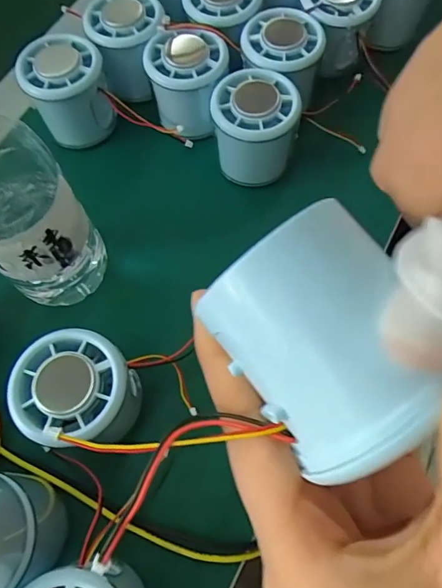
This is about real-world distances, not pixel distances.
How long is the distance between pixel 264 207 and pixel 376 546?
0.268 m

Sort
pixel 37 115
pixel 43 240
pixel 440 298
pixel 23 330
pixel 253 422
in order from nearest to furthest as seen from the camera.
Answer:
pixel 440 298 → pixel 253 422 → pixel 43 240 → pixel 23 330 → pixel 37 115

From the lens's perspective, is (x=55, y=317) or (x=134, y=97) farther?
(x=134, y=97)

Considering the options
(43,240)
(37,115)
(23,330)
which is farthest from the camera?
(37,115)

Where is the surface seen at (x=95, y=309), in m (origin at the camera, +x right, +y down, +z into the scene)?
(-0.085, 0.010, 0.315)

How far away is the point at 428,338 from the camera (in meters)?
0.095

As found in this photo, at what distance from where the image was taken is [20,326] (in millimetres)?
309

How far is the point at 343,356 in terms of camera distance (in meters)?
0.103

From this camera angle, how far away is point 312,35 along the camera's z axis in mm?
318

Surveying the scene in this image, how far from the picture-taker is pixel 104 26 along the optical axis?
326mm

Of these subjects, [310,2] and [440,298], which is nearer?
[440,298]

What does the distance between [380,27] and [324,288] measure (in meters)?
0.348

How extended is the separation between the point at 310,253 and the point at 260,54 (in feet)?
0.837

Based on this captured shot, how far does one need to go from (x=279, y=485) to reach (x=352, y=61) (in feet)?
1.139

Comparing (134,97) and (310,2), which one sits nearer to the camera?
(310,2)

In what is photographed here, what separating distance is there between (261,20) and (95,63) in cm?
12.0

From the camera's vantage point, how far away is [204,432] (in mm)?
127

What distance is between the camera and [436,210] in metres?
0.123

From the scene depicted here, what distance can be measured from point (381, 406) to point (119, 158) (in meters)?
0.315

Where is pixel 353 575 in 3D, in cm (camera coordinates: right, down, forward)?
(3.1, 6.6, 11.0)

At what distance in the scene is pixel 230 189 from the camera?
0.354 meters

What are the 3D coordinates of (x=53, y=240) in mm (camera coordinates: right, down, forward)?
(-85, -28, 238)

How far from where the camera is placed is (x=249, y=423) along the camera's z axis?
12.5 cm
